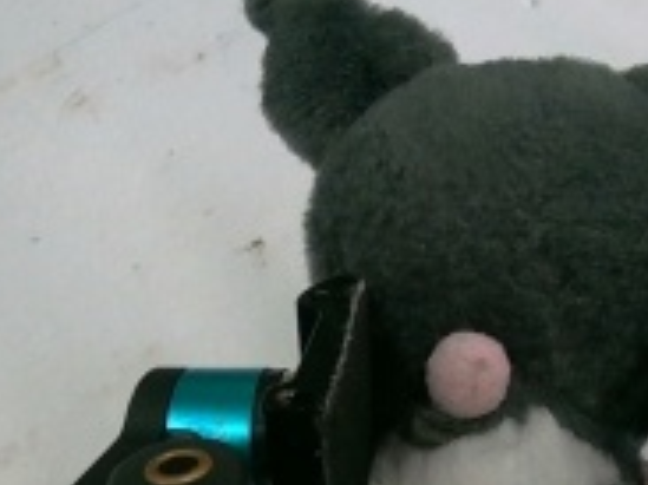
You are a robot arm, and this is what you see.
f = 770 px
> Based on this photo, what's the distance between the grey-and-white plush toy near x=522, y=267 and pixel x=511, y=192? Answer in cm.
0.8 centimeters.
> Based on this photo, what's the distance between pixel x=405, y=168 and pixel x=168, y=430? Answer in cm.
3.7 centimeters.
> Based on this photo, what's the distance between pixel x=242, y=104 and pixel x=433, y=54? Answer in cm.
22.3 centimeters.
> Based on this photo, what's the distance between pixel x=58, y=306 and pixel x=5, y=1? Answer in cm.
20.9 centimeters.
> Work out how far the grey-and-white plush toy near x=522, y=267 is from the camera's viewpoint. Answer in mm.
76 millimeters.
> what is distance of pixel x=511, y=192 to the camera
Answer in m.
0.077 meters.
